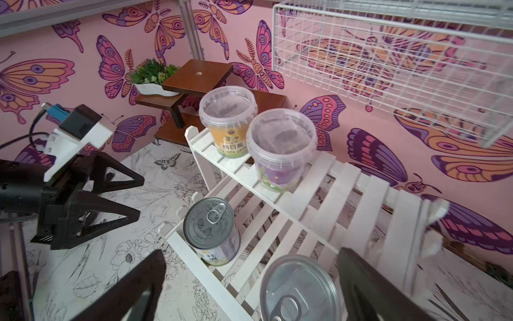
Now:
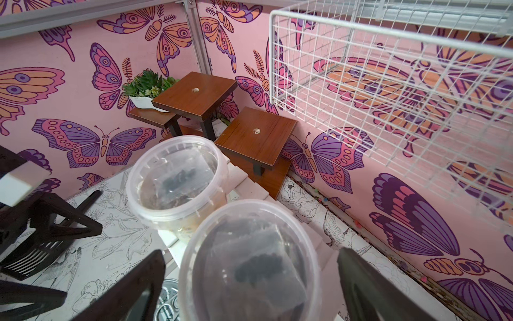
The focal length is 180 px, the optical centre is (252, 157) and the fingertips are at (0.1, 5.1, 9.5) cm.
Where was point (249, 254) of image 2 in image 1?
[280, 130]
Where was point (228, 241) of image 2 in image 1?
[269, 126]
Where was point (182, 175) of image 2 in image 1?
[229, 107]
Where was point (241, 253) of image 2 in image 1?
[276, 130]
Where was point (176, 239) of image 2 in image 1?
[221, 156]
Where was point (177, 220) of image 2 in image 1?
[235, 124]
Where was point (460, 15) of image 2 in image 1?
[387, 5]
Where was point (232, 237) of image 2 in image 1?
[270, 125]
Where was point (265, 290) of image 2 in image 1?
[291, 141]
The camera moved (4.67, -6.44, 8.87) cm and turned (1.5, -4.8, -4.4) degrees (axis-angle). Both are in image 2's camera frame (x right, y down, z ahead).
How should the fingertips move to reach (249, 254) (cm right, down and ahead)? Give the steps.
In image 1: (280, 130)
Lens distortion: small, but non-square pixels can throw off triangulation
Depth by eye ≈ 9.3 cm
Right of the camera ≈ -0.1 cm
Down from the camera ≈ 4.7 cm
From the fingertips = (right, down, depth) - fingertips = (-0.1, 4.7, 9.3) - (0.1, 5.1, 9.5) = (-0.2, -0.4, -0.2) cm
If I closed now, would that point be between the fingertips? yes
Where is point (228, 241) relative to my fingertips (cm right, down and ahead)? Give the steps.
In image 1: (269, 126)
Lens distortion: small, but non-square pixels can throw off triangulation
Depth by eye ≈ 9.7 cm
Right of the camera ≈ -1.3 cm
Down from the camera ≈ 4.2 cm
From the fingertips = (right, down, depth) - fingertips = (-1.3, 4.2, 9.7) - (0.1, 5.1, 9.5) = (-1.4, -0.9, 0.2) cm
If I closed now, would that point be between the fingertips? maybe
